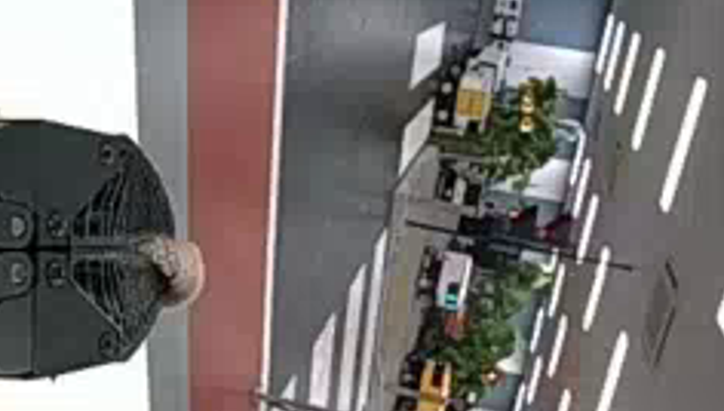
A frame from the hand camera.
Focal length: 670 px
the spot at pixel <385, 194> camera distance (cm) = 654.9
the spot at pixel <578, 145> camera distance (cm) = 1258.5
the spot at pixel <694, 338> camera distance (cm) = 471.7
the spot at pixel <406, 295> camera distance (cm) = 899.1
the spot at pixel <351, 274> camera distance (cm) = 561.0
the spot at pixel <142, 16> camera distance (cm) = 206.4
